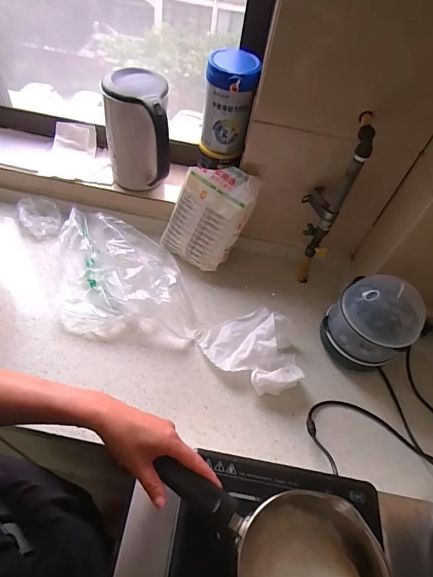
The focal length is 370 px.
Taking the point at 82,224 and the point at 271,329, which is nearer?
the point at 271,329

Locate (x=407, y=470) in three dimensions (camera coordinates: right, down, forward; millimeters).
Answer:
(353, 337, 699)

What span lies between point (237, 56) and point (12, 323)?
0.710 meters

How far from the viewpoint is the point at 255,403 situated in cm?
73.2

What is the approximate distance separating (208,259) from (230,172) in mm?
194

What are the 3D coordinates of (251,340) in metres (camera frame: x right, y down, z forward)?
(0.071, 0.106, 0.748)

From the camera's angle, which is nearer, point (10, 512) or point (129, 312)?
point (10, 512)

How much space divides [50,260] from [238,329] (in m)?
0.477

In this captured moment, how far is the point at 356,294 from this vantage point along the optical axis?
751 millimetres

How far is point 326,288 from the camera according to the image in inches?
35.82

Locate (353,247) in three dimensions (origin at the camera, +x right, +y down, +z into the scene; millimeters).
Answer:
(332, -100, 917)

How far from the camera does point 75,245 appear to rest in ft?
2.823

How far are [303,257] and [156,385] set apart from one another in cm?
49.5

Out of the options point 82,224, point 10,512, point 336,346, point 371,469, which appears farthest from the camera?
point 82,224

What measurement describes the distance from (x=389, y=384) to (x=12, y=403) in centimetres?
72.8

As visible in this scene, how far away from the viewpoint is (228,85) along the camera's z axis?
2.275 feet

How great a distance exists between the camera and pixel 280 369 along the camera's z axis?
71.9 cm

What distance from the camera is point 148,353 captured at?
2.480 feet

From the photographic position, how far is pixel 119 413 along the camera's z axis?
1.349 feet

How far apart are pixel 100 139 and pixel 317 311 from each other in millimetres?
698

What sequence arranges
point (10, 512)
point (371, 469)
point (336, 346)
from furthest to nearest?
point (336, 346) > point (371, 469) > point (10, 512)

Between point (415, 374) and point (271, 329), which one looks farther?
point (415, 374)

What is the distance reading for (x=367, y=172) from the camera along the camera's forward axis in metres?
0.792
